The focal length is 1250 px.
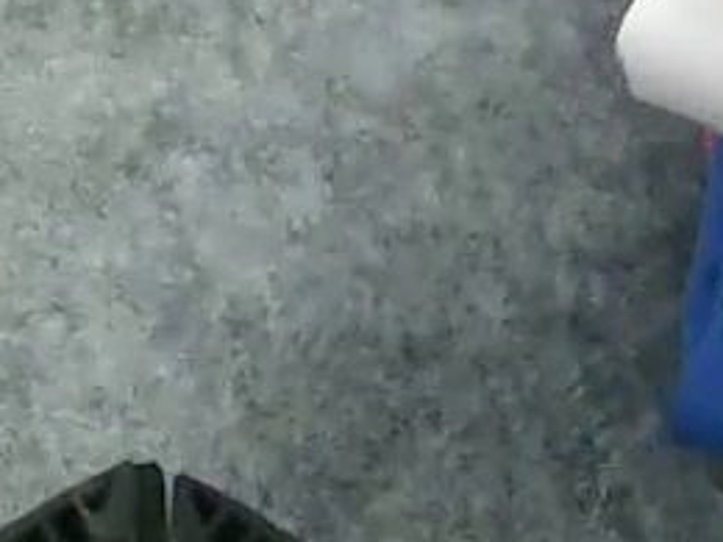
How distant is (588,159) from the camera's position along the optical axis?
0.650 feet

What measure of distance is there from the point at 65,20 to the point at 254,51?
0.103 ft

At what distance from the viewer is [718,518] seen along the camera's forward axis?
0.598 ft

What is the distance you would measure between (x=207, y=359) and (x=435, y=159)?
47 mm

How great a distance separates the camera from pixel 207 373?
18.5cm

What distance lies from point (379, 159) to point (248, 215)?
22 millimetres

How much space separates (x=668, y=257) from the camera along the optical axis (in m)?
0.194

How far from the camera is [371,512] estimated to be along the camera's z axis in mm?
180

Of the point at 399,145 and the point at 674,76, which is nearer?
the point at 674,76

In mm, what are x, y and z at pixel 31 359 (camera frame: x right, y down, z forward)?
(-49, 13, 184)

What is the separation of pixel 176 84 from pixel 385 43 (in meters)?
0.034

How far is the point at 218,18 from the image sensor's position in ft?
0.664

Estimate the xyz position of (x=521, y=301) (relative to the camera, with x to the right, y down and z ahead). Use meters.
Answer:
(0.024, 0.005, 0.191)

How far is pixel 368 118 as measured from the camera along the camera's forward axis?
199 mm

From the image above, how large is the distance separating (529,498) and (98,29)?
0.100m

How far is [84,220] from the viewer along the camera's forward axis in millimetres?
191

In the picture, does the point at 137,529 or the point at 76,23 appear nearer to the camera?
the point at 137,529

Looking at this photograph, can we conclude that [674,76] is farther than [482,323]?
No

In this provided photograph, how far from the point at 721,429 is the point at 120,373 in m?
0.086

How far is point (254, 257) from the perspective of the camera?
0.191m

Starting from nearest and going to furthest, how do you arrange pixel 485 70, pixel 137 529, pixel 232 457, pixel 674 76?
pixel 137 529, pixel 674 76, pixel 232 457, pixel 485 70

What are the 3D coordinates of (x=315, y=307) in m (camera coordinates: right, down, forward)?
(-0.007, 0.005, 0.189)

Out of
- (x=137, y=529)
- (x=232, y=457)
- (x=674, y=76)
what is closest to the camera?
(x=137, y=529)
